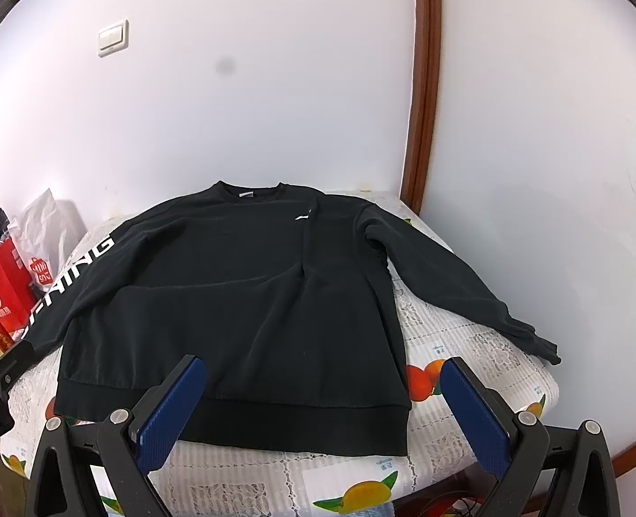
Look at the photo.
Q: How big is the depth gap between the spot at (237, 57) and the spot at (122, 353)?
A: 10.5 in
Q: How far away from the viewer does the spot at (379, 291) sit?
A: 16.4 in
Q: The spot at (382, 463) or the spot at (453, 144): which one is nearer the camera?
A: The spot at (382, 463)
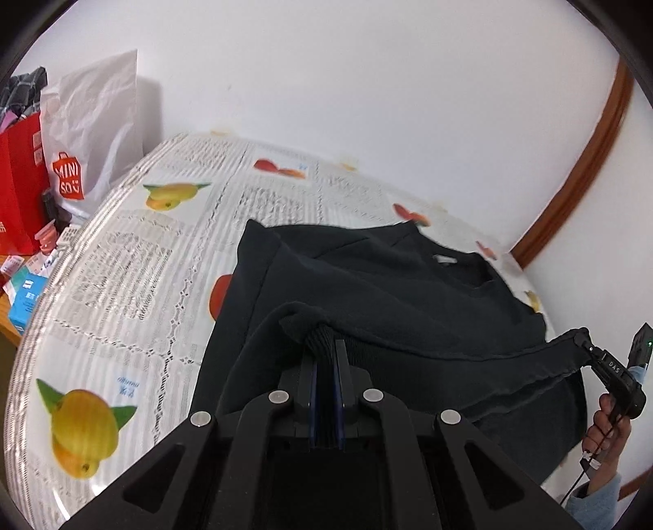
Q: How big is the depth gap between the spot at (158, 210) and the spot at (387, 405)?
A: 5.4 in
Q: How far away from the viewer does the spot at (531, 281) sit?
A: 22.5 in
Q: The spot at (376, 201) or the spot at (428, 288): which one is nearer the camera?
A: The spot at (428, 288)
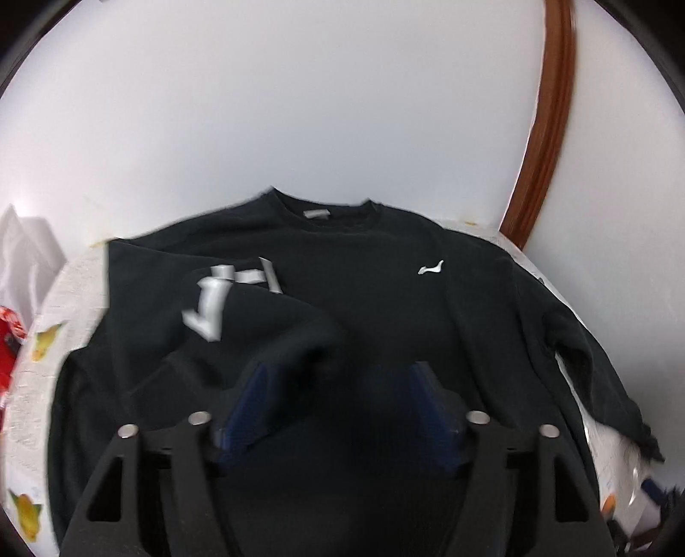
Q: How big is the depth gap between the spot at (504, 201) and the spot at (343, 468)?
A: 13.4 in
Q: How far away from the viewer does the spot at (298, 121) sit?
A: 12.6 in
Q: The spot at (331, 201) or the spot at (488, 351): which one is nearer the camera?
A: The spot at (488, 351)
